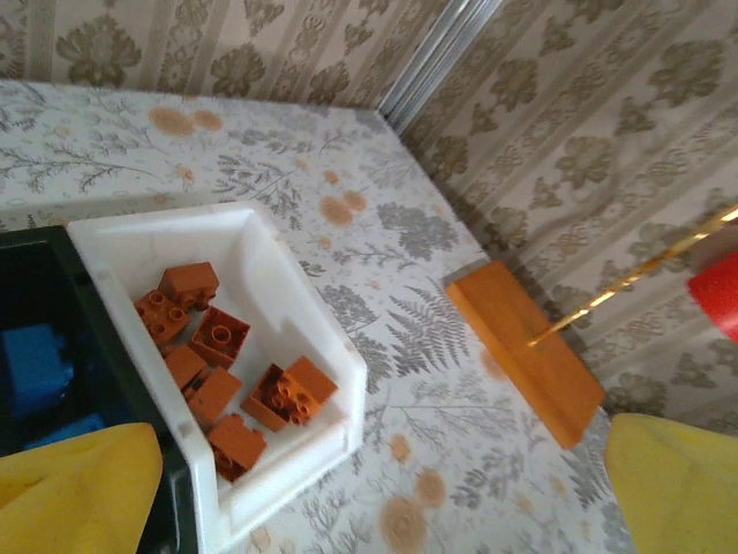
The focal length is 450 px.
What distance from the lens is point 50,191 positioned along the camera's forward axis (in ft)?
1.049

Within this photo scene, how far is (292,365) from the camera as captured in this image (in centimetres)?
28.3

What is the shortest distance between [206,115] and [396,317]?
0.283m

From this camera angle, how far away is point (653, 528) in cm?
7.9

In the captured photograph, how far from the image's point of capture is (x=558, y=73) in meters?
0.562

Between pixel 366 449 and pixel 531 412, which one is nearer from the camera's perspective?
pixel 366 449

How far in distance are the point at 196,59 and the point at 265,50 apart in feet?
0.258

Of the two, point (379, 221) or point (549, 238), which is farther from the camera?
point (549, 238)

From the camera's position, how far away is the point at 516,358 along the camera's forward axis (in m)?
0.489

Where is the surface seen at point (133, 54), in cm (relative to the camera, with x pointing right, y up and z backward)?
(-22.2, 20.6, -41.2)

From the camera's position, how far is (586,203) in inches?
22.60

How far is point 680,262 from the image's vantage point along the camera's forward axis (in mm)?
516

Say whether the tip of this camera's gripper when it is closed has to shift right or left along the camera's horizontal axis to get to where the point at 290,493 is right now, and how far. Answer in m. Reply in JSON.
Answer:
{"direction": "left", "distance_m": 0.050}

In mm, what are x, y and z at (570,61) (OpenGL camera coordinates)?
(244, 267, -550)

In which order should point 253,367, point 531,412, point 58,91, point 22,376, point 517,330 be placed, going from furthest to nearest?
point 517,330 → point 531,412 → point 58,91 → point 253,367 → point 22,376

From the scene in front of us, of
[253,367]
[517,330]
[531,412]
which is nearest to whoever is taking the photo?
[253,367]

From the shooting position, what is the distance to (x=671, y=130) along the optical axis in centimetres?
49.6

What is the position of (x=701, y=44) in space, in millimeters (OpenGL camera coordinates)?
(343, 243, -464)

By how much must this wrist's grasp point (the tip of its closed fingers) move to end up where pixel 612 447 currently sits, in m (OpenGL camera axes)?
(0.047, 0.000, 0.002)

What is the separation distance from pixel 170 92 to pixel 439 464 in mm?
451

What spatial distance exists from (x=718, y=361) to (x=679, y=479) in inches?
22.12

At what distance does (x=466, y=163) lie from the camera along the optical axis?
676 mm

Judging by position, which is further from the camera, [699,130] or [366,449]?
[699,130]

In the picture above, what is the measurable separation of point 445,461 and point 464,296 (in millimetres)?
187

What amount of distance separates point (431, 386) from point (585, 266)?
30.8 cm

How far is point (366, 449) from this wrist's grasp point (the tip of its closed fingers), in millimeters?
266

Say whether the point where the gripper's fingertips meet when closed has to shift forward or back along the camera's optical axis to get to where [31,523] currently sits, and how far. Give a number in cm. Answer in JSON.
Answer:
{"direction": "back", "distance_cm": 3.1}
